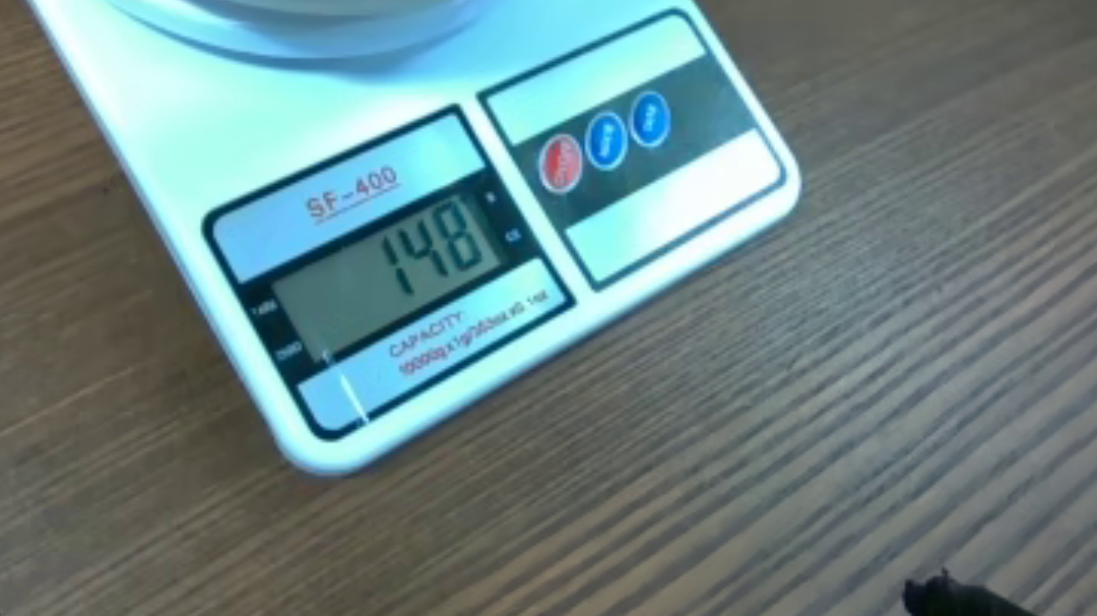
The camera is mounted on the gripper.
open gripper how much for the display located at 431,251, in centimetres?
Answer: 2.0 centimeters
